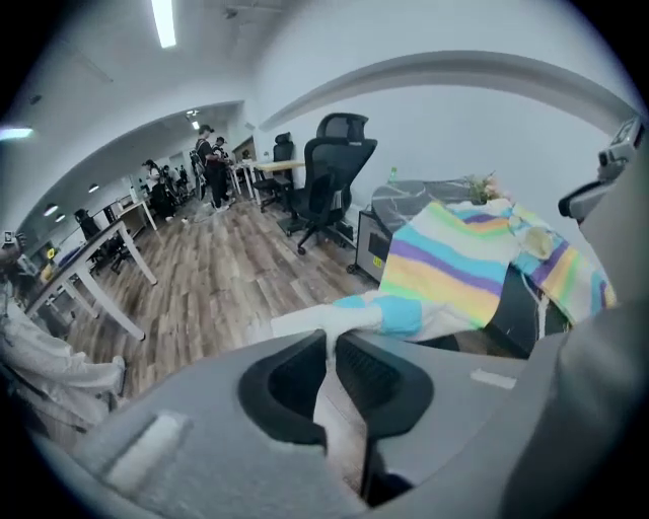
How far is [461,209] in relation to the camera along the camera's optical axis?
27.3cm

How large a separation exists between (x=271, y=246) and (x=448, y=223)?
150.4 centimetres

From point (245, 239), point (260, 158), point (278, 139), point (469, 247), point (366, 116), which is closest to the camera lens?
point (469, 247)

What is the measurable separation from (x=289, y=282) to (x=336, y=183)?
0.783 m

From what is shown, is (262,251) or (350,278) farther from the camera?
(262,251)

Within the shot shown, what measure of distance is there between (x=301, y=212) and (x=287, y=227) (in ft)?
1.911

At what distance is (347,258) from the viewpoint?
4.226ft

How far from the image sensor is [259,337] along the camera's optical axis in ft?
2.551

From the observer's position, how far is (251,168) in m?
2.235

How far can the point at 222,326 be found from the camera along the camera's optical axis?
817 millimetres

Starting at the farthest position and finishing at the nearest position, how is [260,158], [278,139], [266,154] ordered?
[260,158]
[266,154]
[278,139]

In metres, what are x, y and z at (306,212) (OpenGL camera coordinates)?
(-0.158, 0.324, -1.135)

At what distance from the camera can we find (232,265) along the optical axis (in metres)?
1.301

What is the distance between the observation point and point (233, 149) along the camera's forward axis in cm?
343.6

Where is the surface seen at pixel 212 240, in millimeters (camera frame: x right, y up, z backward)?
(-1484, 183, -1704)

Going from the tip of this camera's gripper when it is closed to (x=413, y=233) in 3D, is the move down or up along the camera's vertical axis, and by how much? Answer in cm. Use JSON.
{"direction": "up", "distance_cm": 8.3}

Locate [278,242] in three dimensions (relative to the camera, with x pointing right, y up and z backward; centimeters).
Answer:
(-51.5, 12.8, -155.9)

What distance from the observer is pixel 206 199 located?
3412 mm

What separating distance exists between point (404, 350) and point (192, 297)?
1.502m

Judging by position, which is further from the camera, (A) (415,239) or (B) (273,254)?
(B) (273,254)

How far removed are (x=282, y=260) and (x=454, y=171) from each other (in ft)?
4.830

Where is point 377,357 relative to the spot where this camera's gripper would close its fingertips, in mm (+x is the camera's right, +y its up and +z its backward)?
(19, -1, 39)

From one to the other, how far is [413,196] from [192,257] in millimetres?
2085

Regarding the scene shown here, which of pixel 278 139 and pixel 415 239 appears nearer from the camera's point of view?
pixel 415 239

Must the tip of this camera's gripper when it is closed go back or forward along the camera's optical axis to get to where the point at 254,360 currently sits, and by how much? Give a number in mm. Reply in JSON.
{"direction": "back", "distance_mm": 44}

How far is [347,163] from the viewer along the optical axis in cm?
88.2

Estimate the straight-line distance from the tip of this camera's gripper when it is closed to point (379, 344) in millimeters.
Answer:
36
